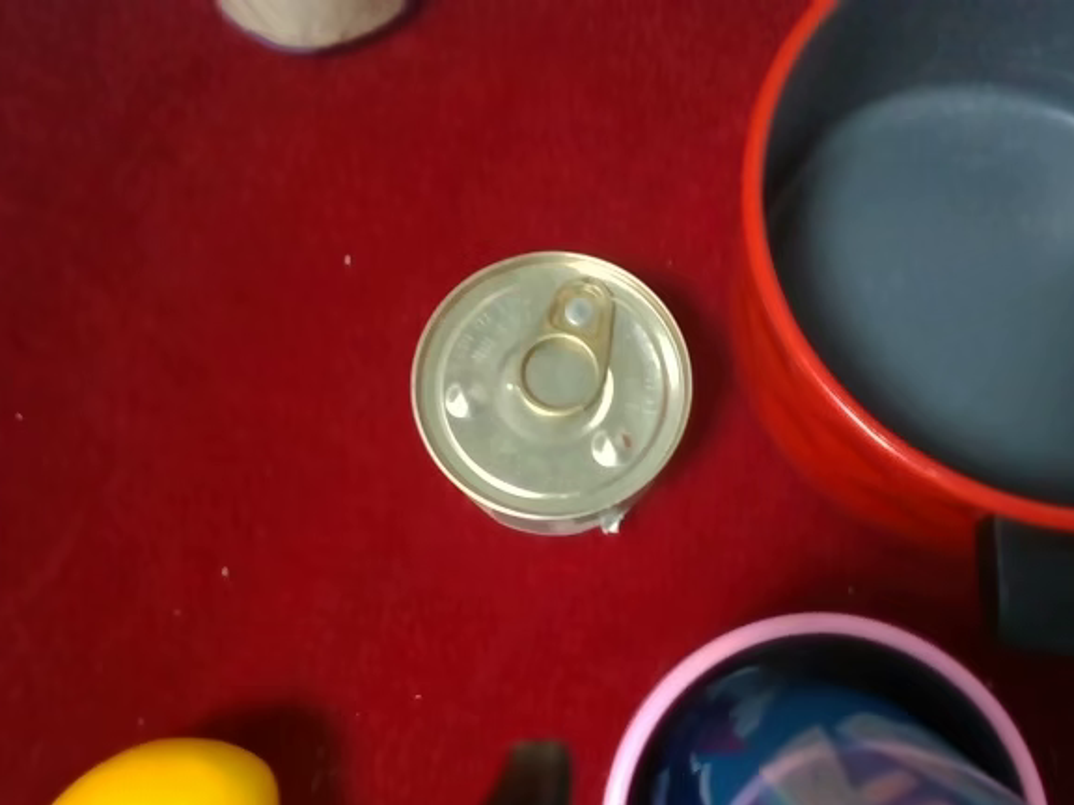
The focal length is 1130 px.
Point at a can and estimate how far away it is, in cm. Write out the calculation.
Pixel: (552, 368)
Edges: (441, 303), (661, 470)
Size in the image = sqrt((661 - 441)^2 + (470 - 303)^2) = 276 px
Physical size: about 6.7 cm
Depth = focal length * physical size / size in the image = 1130 * 6.7 / 276 = 27.4 cm
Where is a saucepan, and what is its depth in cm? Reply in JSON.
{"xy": [955, 312], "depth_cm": 30.2}
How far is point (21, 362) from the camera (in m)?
0.306
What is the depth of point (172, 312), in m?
0.309
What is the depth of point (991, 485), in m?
0.289
